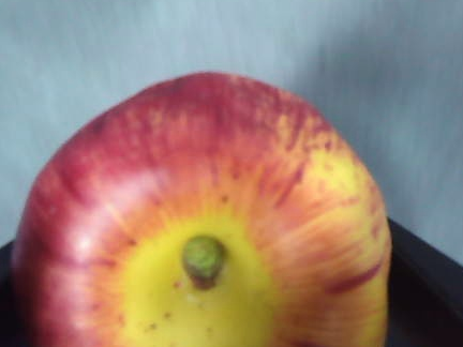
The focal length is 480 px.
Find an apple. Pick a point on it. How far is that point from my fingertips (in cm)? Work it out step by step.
Where the fingertips would meet: pixel (217, 219), depth ≈ 12.3 cm
Apple: pixel (205, 222), depth ≈ 7.3 cm
Forward = object depth - fingertip depth = 7.3 - 12.3 = -5.0 cm
Right of the fingertips ≈ -0.2 cm
Down from the fingertips ≈ -1.2 cm
Distance = √(forward² + right² + down²) = √((-5.0)² + (-0.2)² + (-1.2)²) = 5.1 cm
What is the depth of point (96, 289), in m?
0.073
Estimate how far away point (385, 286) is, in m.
0.079
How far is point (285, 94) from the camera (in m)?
0.085
